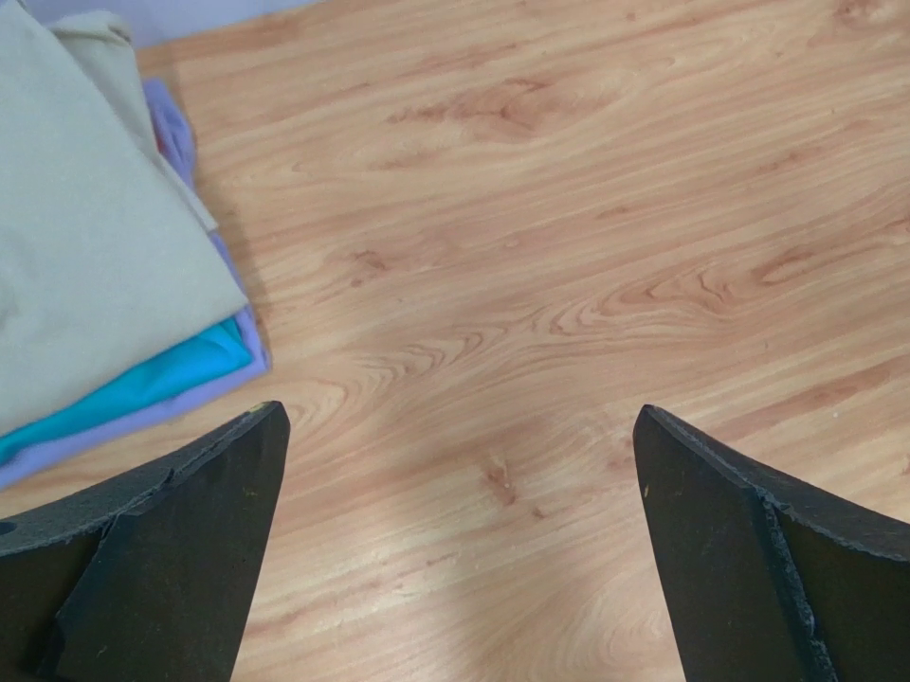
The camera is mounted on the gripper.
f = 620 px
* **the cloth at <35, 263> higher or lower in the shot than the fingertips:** higher
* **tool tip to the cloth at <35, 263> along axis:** 17.3 cm
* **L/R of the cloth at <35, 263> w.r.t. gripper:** left
